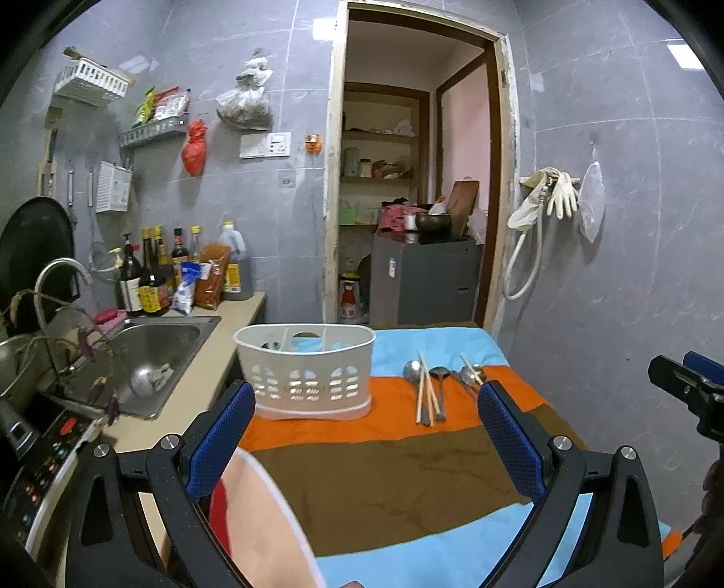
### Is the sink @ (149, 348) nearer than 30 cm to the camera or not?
no

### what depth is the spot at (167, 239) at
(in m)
about 0.804 m

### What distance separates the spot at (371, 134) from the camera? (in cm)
about 194.1 cm

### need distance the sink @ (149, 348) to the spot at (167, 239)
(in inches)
about 16.1 in

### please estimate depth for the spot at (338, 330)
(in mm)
about 396 mm

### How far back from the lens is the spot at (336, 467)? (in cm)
about 29.7 cm

